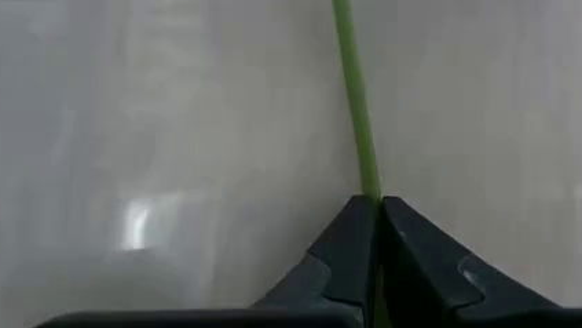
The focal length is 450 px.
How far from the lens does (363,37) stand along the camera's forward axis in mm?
109

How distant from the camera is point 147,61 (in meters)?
0.106

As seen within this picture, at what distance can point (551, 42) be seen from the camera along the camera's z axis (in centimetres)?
11.2

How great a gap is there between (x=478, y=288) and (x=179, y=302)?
6.6 cm

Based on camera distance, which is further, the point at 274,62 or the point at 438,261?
the point at 274,62

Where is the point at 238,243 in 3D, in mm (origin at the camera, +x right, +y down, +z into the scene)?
(-11, 18, 103)

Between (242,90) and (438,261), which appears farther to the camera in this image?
(242,90)

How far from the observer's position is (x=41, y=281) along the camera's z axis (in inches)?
3.96

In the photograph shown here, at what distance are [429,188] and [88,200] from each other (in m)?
0.078

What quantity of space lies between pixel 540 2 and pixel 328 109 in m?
0.067

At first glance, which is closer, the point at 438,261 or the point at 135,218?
the point at 438,261

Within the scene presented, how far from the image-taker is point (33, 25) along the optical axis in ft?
0.347

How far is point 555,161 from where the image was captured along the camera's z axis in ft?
0.358

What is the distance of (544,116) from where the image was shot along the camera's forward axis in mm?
110

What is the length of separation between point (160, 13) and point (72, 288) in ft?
0.211

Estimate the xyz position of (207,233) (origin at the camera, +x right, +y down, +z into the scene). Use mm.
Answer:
(-18, 15, 103)

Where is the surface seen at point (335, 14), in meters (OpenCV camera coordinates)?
(0.011, -0.038, 0.110)

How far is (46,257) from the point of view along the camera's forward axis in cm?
10.1

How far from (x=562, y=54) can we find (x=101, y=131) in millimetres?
118

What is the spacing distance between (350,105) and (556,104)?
5.6cm

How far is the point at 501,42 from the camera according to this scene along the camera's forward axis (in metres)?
0.111
